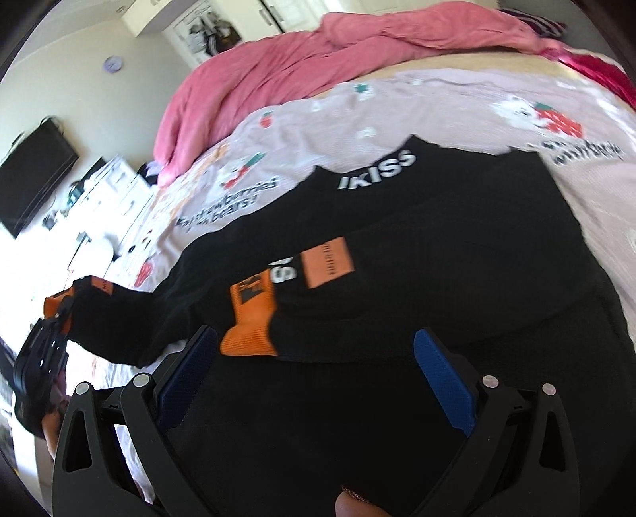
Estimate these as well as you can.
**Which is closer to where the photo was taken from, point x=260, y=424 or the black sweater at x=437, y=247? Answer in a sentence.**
Point x=260, y=424 is nearer.

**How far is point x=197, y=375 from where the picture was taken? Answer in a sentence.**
I'd say 85 mm.

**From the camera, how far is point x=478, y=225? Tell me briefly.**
169 mm or so.

